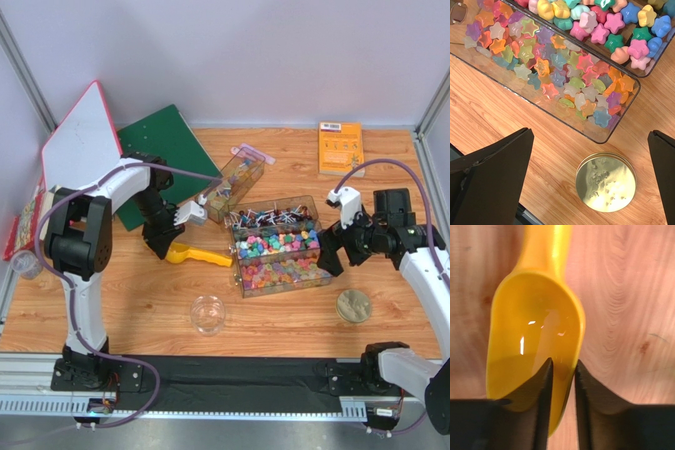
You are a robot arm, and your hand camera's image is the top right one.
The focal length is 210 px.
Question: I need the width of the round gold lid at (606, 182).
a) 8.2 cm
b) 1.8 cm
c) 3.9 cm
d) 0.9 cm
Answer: a

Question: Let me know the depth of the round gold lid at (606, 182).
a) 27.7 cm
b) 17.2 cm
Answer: a

